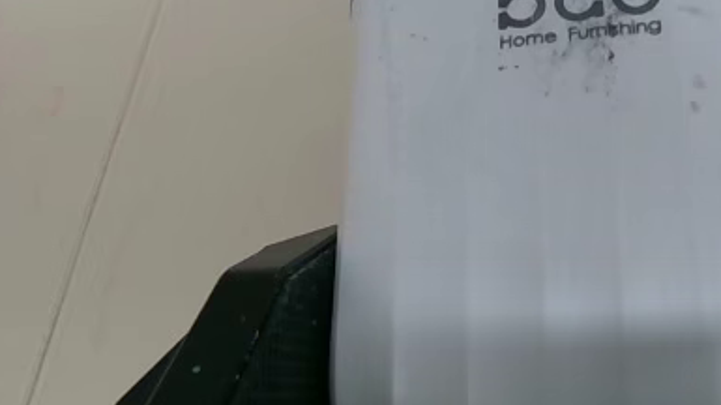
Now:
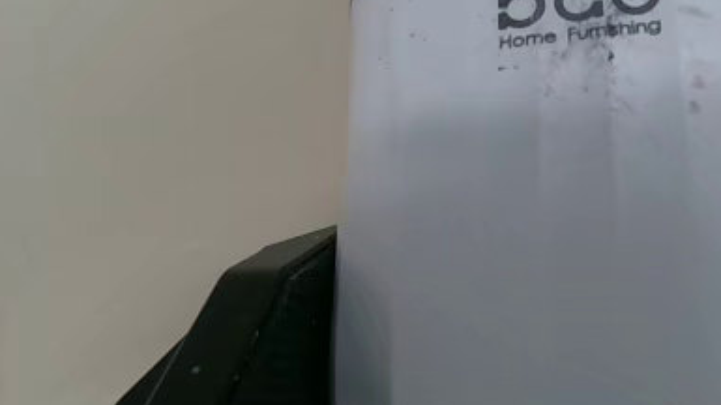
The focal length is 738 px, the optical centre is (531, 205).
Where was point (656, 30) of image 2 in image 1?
moved
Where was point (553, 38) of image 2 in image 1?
moved
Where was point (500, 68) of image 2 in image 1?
moved
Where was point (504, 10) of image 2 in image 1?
moved
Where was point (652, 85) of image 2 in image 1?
moved
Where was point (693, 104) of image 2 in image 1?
moved
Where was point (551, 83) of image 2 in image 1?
moved
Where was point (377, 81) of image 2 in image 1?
moved
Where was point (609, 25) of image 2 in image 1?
moved
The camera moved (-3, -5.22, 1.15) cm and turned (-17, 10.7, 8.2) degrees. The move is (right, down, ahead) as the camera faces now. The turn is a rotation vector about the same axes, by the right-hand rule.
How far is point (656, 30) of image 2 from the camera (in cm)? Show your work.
Match in image 1: it moved, so can't triangulate
Depth by eye ≈ 8.0 cm
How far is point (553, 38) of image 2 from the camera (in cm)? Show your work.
Match in image 1: it moved, so can't triangulate
Depth by eye ≈ 8.1 cm
